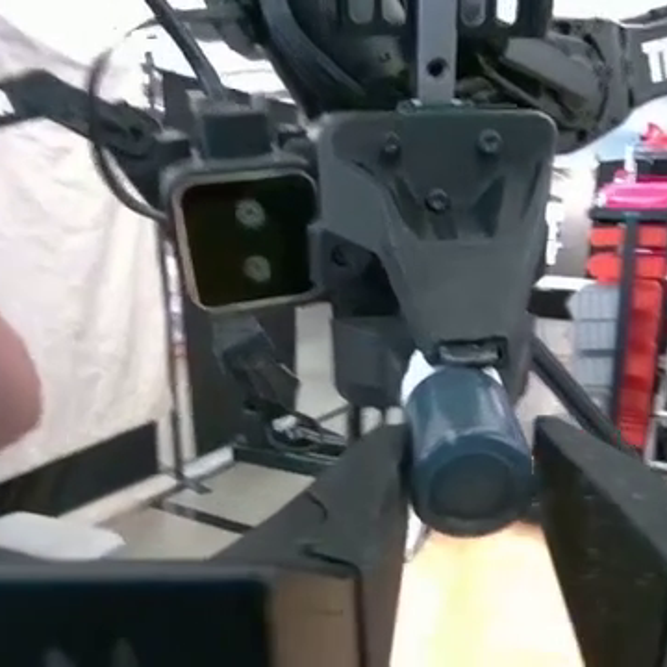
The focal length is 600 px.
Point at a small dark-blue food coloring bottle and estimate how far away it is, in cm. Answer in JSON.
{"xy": [465, 454], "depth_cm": 9.5}
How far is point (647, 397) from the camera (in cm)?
222.0
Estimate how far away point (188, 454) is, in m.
2.666
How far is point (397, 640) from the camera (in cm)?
41.3
